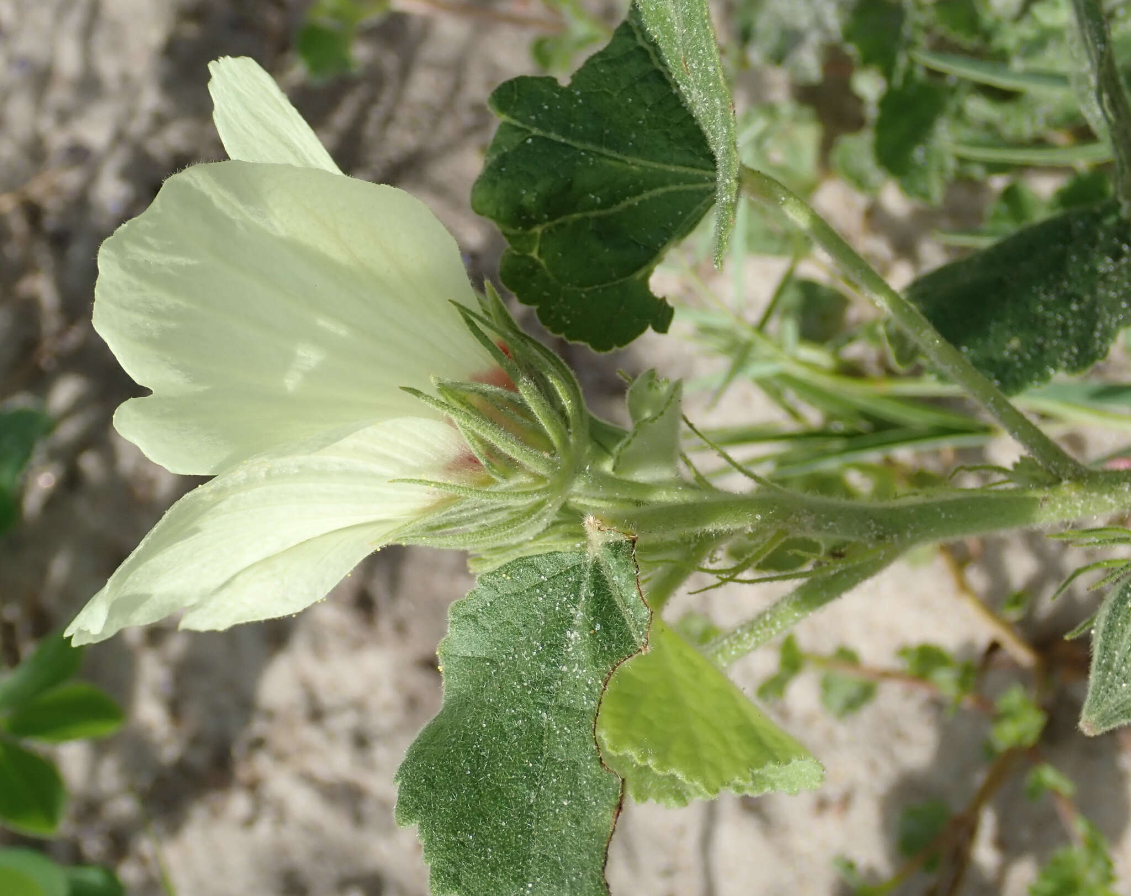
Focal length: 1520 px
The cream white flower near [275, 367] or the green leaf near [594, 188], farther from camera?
the green leaf

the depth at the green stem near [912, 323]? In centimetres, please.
14 centimetres

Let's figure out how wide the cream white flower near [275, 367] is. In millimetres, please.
42 millimetres

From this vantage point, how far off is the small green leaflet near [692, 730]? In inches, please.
5 inches

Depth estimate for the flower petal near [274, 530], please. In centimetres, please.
13 centimetres

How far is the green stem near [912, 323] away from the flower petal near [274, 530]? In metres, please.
0.06 metres

